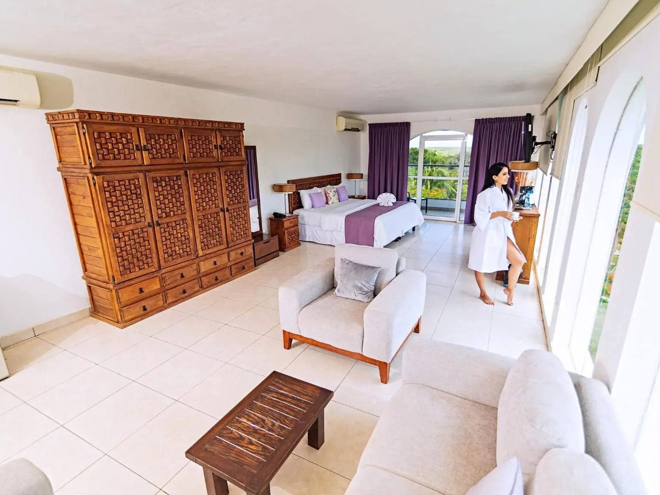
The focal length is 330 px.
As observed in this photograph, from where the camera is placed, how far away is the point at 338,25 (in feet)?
6.84

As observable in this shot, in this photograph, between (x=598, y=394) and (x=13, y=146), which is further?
(x=13, y=146)

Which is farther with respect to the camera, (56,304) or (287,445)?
(56,304)

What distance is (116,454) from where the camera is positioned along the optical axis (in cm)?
195

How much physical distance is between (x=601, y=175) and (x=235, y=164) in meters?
3.77

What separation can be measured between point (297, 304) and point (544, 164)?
14.5 ft

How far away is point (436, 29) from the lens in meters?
2.18

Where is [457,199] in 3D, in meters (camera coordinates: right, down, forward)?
(3.00, -1.12, 7.68)

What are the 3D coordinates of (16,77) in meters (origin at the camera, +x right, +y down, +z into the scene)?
(-2.53, -1.37, 2.74)

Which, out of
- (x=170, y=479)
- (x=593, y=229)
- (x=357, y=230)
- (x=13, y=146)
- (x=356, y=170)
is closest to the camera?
(x=170, y=479)

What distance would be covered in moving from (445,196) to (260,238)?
4884 mm

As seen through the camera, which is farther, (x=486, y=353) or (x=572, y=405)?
(x=486, y=353)

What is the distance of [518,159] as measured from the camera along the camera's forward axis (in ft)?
22.0

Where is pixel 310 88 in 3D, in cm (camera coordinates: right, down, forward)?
(-26, -209, 434)

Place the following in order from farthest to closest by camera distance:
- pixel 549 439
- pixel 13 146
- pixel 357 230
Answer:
pixel 357 230, pixel 13 146, pixel 549 439

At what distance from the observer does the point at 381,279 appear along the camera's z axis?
9.37 ft

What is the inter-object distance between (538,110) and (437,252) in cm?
369

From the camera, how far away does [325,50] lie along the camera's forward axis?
2.62 m

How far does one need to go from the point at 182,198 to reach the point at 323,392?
2814 mm

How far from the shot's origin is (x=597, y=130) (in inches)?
80.3

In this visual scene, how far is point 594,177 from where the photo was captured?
2217 millimetres

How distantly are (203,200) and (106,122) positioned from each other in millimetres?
1219

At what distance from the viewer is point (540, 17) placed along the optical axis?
198cm
